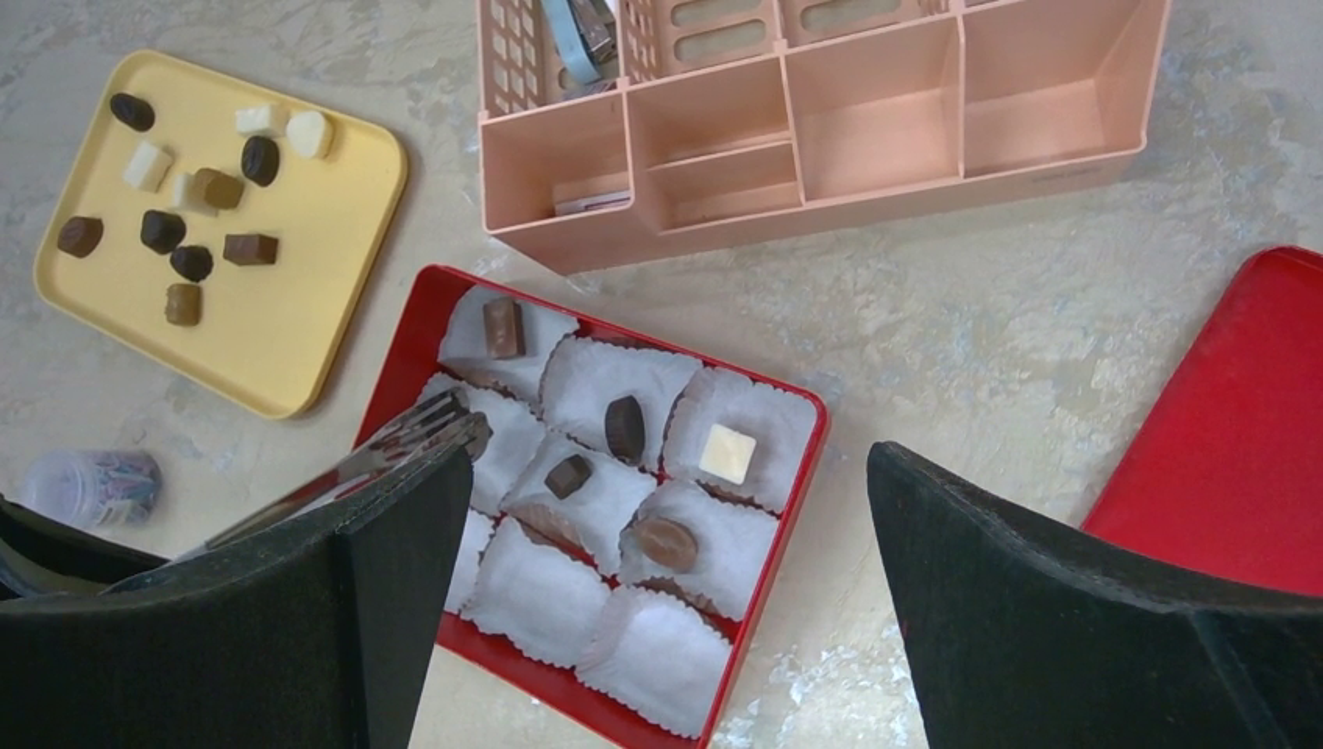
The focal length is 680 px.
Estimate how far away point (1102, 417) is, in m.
0.347
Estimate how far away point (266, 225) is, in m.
0.503
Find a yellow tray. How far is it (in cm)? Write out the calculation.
Location: (312, 312)
Edge pixels: (162, 364), (275, 90)
Apparent size = sqrt((275 - 162)^2 + (364 - 90)^2) = 296 px
Physical size ≈ 22.6 cm
Depth = focal length * physical size / apparent size = 680 * 22.6 / 296 = 51.9 cm
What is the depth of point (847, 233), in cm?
39.2
